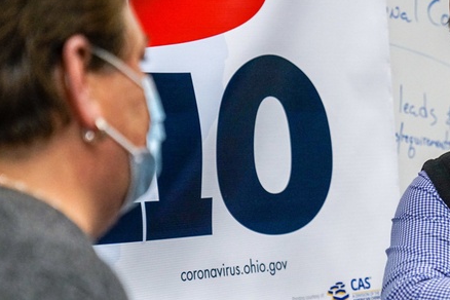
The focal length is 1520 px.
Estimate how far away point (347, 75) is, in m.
2.713
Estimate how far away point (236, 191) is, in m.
2.570
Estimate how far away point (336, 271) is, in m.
2.681
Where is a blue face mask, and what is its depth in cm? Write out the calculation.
Position in the image: (154, 135)
Edge pixels: (123, 61), (146, 190)
Apparent size = √((146 - 123)² + (190 - 61)²) = 131 px
Real size ≈ 13.5 cm
Distance from the camera = focal length × real size / apparent size = 1520 × 13.5 / 131 = 156.6 cm
